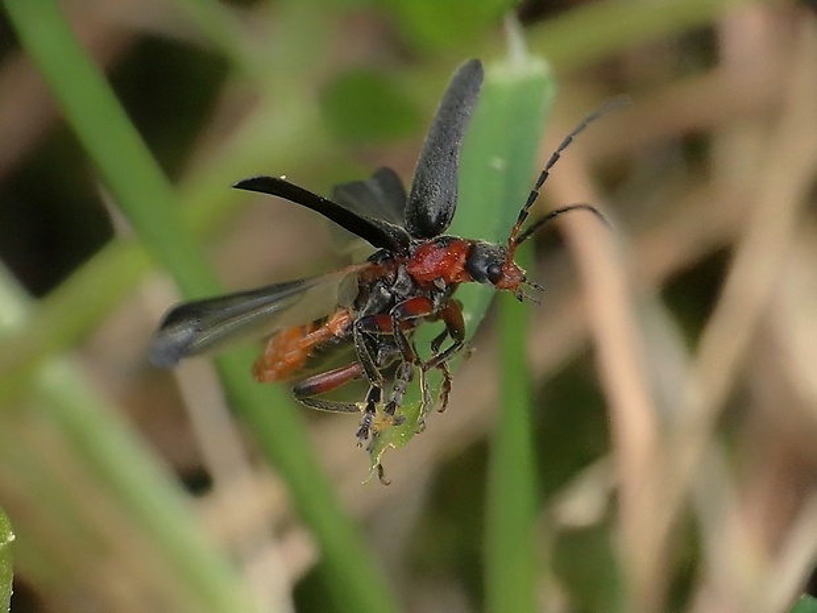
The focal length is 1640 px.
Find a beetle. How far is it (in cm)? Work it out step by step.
Pixel: (376, 281)
Endpoints: (158, 364), (597, 111)
Apparent span = sqrt((597 - 158)^2 + (364 - 111)^2) = 507 px
Physical span: about 2.2 cm
Distance = focal length * physical span / apparent span = 1640 * 2.2 / 507 = 7.1 cm
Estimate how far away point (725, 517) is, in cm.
8.8
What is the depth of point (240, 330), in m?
0.07
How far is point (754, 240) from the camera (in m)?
0.09
